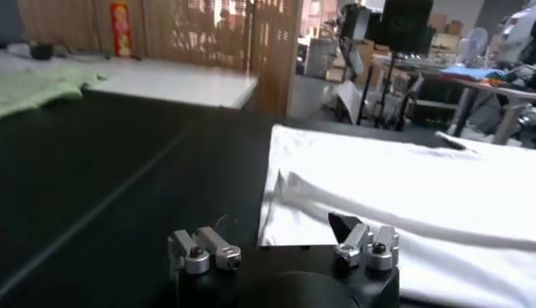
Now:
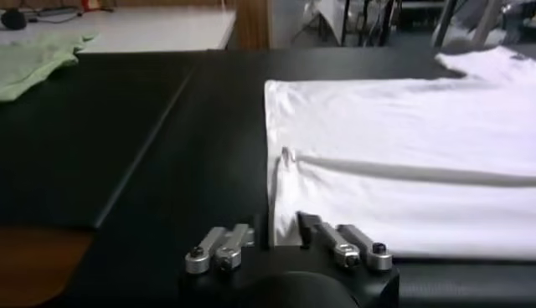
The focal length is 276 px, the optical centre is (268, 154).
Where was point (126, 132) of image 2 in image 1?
[90, 181]
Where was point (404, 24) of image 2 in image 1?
[417, 119]
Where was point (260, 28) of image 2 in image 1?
[280, 97]
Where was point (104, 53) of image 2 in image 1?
[113, 92]
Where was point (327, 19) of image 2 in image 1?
[344, 102]
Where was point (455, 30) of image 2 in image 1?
[470, 132]
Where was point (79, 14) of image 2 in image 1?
[106, 57]
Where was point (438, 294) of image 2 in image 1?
out of view
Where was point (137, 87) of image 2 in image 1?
[130, 131]
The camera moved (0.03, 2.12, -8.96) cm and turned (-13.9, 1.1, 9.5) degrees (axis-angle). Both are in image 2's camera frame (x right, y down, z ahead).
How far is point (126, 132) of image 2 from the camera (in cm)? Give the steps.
Same point in image 1: (90, 181)
Lens distortion: small
Without the rotation = (90, 181) rotated by (13.9, -1.1, -9.5) degrees = (85, 144)
Shift in x = 85 - 126 = -41 px
Pixels from centre = 85 - 268 = -183 px
Depth = (focal length * move right - pixels from centre * move ahead) / shift = (276 * 0.03 - (-183) * (-8.96)) / (-41) = (8.28 - 1639.68) / (-41) = -1631.4 / (-41) = 39.8 cm
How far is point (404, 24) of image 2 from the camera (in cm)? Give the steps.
Same point in image 1: (417, 119)
Lens distortion: small
Without the rotation = (417, 119) rotated by (13.9, -1.1, -9.5) degrees = (407, 22)
Shift in x = 407 - 404 = 3 px, too small to triangulate
Depth by eye: about 358.8 cm
